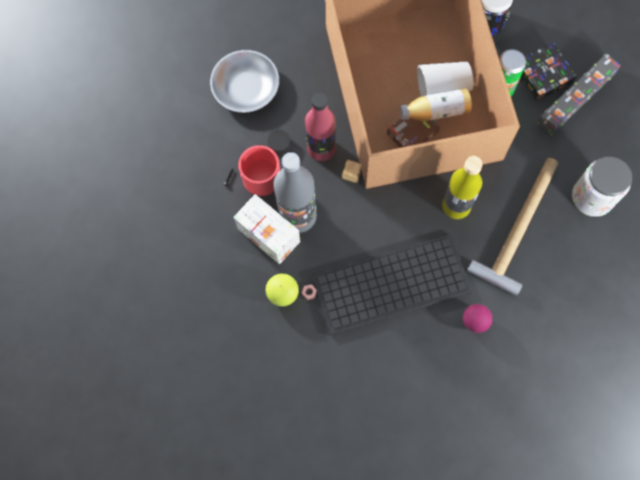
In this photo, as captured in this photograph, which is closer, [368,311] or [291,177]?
[291,177]

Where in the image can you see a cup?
[444,78]

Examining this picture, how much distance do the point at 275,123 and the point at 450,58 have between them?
41.7cm

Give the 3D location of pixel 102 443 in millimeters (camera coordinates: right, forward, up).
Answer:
(-424, 1625, -397)

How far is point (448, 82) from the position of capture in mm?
1752

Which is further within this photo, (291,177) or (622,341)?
(622,341)

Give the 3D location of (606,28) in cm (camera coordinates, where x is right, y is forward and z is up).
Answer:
(64.3, 187.1, 47.5)

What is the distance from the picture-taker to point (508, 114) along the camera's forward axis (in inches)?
65.18

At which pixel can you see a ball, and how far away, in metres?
(477,318), 1.626 metres

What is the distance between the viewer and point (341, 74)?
5.847 feet

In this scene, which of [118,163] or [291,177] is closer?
[291,177]

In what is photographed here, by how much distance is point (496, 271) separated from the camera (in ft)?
5.53

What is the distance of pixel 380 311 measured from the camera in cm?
167.4

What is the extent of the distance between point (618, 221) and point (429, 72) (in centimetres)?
50.2

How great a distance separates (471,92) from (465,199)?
31.7cm

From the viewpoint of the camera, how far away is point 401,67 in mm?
1849

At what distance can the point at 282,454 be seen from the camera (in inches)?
63.48

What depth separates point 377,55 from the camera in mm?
1858

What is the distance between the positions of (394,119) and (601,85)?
45.4 cm
